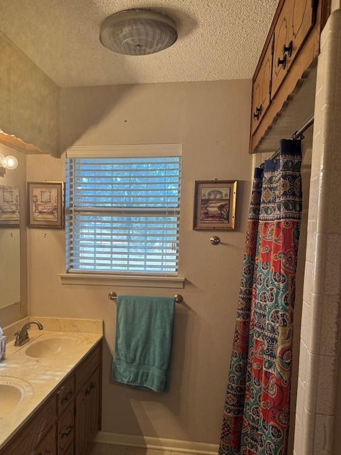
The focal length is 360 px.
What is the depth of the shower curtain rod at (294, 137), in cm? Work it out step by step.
Endpoints: (270, 159), (314, 116)
True size ≈ 25.7 cm
Size in pixels = √((314 − 270)² + (159 − 116)²) = 62 px
Depth = focal length × true size ÷ size in pixels = 360 × 25.7 ÷ 62 = 149.2 cm
